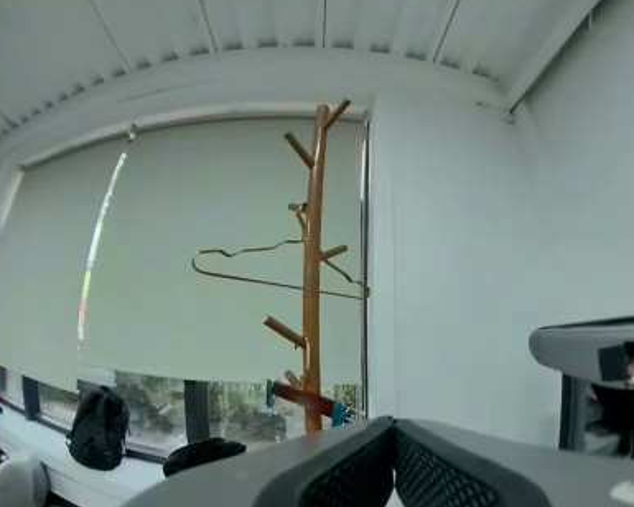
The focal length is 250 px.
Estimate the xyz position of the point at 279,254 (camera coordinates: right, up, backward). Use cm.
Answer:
(-19.5, -0.3, -131.6)

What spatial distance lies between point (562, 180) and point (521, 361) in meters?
1.040

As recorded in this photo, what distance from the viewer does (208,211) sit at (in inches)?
56.86

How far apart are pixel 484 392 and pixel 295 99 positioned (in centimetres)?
201.6

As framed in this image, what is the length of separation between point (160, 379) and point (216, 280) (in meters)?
0.714

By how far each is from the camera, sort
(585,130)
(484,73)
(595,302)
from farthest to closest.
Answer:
(484,73), (585,130), (595,302)

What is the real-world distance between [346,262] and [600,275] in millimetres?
1274

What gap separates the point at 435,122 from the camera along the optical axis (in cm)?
133.9

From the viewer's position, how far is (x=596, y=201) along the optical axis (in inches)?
28.80

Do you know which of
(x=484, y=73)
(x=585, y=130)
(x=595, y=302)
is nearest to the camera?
(x=595, y=302)

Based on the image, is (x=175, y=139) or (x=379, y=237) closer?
(x=379, y=237)

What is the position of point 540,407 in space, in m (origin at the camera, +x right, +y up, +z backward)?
(1.053, -0.729, -0.732)

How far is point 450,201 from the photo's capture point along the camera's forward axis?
1143 millimetres

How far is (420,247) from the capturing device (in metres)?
1.070

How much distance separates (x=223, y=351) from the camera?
1.170m

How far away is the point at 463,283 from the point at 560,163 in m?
0.961

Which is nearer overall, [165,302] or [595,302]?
[595,302]

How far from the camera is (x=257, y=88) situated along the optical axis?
156.6 cm

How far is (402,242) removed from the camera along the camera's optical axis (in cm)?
108.7

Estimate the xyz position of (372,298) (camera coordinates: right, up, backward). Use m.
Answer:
(0.236, -0.193, -1.034)

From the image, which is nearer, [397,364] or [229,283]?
[397,364]

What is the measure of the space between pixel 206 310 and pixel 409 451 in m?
1.333

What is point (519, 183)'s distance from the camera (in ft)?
3.817
